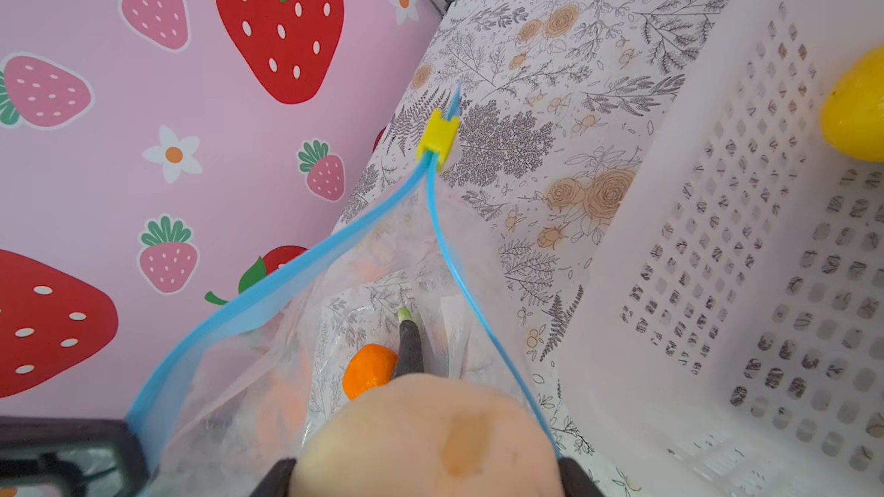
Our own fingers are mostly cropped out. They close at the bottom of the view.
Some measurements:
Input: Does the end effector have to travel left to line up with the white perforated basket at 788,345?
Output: nope
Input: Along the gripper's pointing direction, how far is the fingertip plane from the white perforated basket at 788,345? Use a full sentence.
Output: The forward distance from the fingertips along the gripper's axis to the white perforated basket at 788,345 is 4.2 in.
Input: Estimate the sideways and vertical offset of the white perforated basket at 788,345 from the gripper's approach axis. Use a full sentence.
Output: The alignment correction needed for the white perforated basket at 788,345 in the gripper frame is 7.6 in right and 1.9 in down.
